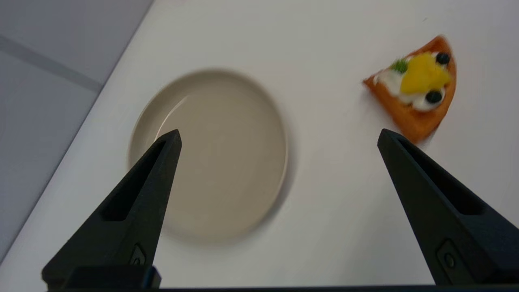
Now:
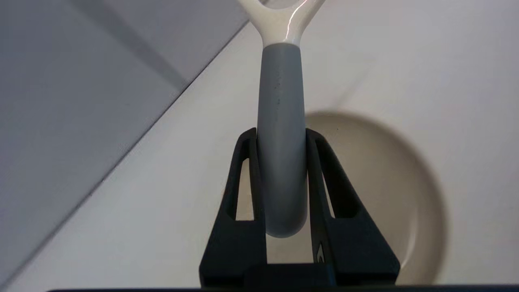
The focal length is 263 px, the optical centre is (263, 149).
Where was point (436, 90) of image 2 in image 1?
[285, 36]
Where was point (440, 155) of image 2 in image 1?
[295, 86]
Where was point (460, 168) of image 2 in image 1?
[311, 92]
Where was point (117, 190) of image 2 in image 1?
[63, 182]
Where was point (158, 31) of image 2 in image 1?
[50, 43]
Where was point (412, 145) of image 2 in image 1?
[258, 81]
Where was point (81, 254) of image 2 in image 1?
[42, 240]
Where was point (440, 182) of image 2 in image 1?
[297, 108]
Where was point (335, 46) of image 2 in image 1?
[207, 24]
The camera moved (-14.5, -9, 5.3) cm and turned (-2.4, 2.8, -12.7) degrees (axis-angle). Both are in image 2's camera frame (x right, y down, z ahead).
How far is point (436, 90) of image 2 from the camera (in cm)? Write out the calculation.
Same point in image 1: (285, 36)
Lens distortion: small
Without the rotation = (285, 36) rotated by (2.4, -2.8, 12.7) degrees = (298, 30)
Parallax in x = 298 − 436 = -138 px
Pixels from centre = 298 − 263 = 35 px
Depth = (focal length × move right − pixels from centre × move ahead) / parallax = (263 × (-14.5) − 35 × 5.3) / (-138) = (-3813.5 − 185.5) / (-138) = -3999 / (-138) = 29.0 cm
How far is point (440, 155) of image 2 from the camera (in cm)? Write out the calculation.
Same point in image 1: (295, 86)
Lens distortion: small
Without the rotation = (295, 86) rotated by (2.4, -2.8, 12.7) degrees = (297, 82)
Parallax in x = 297 − 440 = -143 px
Pixels from centre = 297 − 263 = 34 px
Depth = (focal length × move right − pixels from centre × move ahead) / parallax = (263 × (-14.5) − 34 × 5.3) / (-143) = (-3813.5 − 180.2) / (-143) = -3993.7 / (-143) = 27.9 cm
